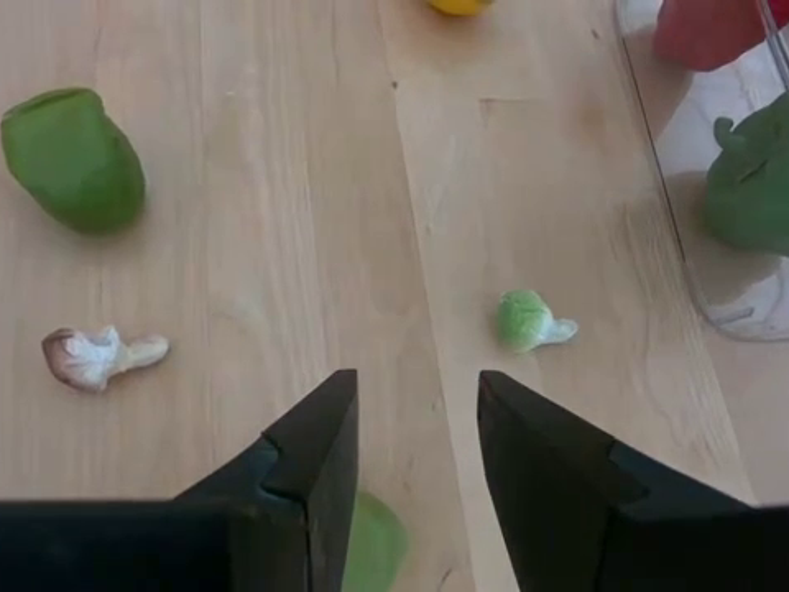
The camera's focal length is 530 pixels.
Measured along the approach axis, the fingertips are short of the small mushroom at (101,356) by 70 mm.
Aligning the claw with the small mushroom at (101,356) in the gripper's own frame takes 106 mm to the left and 28 mm down.
